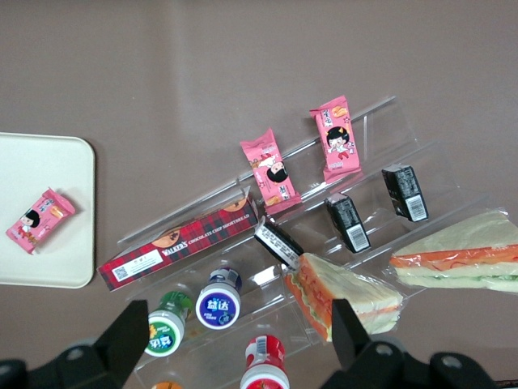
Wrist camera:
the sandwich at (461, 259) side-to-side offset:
22.4 centimetres to the right
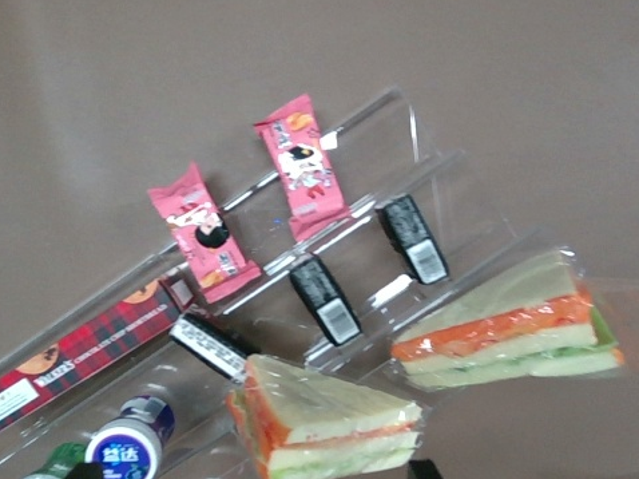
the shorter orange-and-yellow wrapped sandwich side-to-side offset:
2.8 centimetres to the right
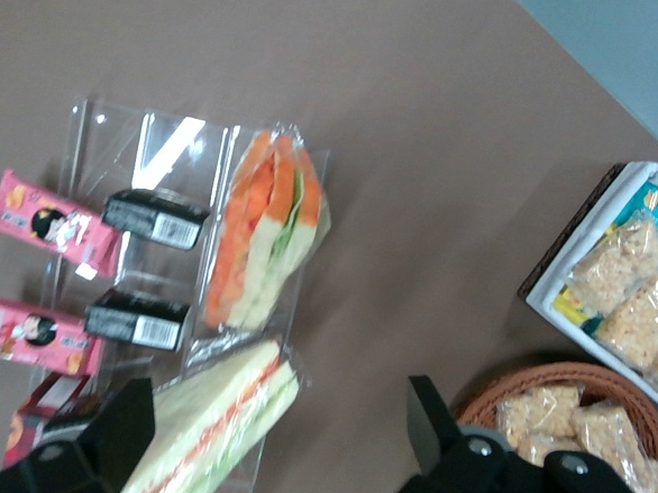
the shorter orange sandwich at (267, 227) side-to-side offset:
1.4 centimetres to the left
